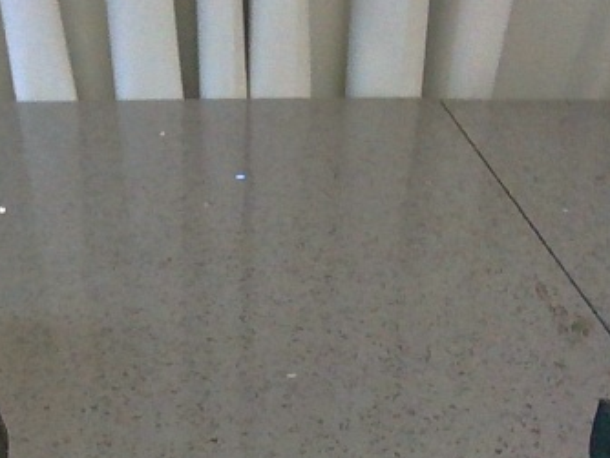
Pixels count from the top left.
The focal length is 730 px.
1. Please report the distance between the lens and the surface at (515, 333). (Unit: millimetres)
384 millimetres
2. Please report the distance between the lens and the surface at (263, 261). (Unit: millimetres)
437 millimetres
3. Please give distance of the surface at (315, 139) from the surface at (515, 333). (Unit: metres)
0.290 metres
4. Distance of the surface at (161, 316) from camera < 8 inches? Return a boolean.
False
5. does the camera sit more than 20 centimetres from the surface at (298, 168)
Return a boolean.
True
